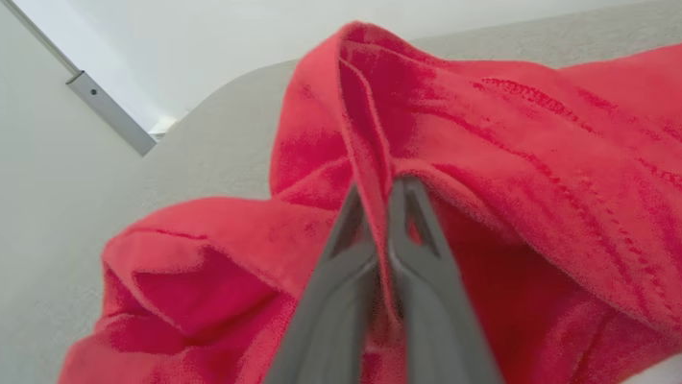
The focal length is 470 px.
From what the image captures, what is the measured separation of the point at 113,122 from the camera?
1.086 m

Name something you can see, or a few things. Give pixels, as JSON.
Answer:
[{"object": "red garment", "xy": [606, 178]}]

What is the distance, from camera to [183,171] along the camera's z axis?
18.86 inches

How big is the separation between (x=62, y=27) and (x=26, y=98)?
0.521 feet

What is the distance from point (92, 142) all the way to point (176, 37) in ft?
1.162

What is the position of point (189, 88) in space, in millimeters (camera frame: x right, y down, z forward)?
(-295, -206, 968)

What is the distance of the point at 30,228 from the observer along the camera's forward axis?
3.220 ft

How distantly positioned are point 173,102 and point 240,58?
309mm

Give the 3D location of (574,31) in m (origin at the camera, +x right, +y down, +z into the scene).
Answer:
(0.146, -0.101, 0.273)

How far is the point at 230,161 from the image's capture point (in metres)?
0.427

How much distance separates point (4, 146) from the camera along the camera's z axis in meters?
0.958

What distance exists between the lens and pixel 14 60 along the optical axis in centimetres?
97.8

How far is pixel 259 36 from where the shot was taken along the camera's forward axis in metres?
0.734

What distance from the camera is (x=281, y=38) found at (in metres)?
0.714

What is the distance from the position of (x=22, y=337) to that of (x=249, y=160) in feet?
0.781
